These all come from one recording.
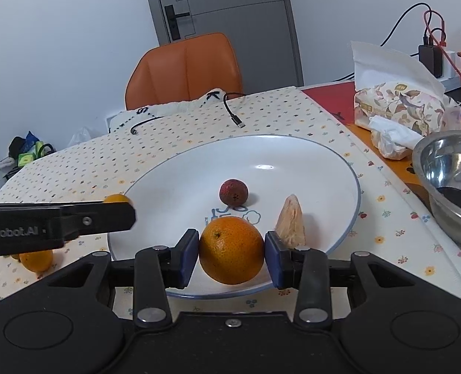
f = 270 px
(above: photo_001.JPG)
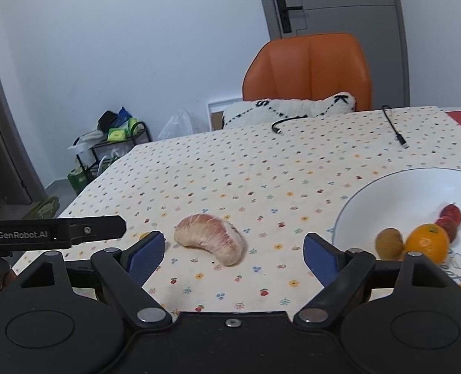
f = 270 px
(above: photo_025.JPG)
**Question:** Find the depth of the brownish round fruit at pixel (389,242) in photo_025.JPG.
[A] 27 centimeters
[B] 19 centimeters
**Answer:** [B] 19 centimeters

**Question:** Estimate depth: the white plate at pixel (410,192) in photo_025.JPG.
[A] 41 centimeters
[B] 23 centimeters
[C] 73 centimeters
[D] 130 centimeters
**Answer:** [B] 23 centimeters

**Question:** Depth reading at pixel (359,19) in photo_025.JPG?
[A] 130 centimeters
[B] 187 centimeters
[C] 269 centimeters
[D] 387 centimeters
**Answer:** [A] 130 centimeters

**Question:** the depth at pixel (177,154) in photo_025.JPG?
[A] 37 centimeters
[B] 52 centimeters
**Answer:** [B] 52 centimeters

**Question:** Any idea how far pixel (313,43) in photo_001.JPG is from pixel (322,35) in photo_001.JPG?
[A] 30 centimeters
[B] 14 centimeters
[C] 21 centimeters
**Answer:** [B] 14 centimeters

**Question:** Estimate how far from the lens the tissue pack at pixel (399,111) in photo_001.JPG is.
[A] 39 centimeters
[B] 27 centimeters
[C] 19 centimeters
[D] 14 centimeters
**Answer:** [B] 27 centimeters

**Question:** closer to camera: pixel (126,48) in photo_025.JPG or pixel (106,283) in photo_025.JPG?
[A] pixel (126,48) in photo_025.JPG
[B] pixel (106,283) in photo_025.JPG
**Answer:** [B] pixel (106,283) in photo_025.JPG

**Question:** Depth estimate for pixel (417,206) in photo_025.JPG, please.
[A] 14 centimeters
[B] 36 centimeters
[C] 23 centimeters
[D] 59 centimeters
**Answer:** [C] 23 centimeters

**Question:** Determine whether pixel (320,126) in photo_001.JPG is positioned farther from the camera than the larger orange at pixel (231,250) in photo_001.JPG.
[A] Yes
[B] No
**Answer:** [A] Yes

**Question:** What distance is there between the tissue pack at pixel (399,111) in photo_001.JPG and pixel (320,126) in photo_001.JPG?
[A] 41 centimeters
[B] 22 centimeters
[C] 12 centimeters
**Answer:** [C] 12 centimeters

